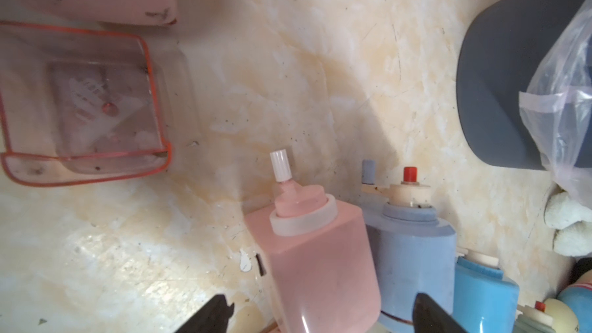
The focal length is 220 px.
(1) Are you pointing at the blue-grey sharpener at (x=410, y=259) closely enough that the miss is under 0.04 meters?
(A) No
(B) Yes
Solution: A
(2) Is the fingertip distance to the pink-rimmed tray at (x=81, y=101) shorter than 0.3 meters?
(A) Yes
(B) No
Solution: A
(3) From the tips of the fingers, how far forward along the approach axis is the blue-grey sharpener at (x=410, y=259)?
(A) 0.062 meters
(B) 0.029 meters
(C) 0.133 meters
Solution: B
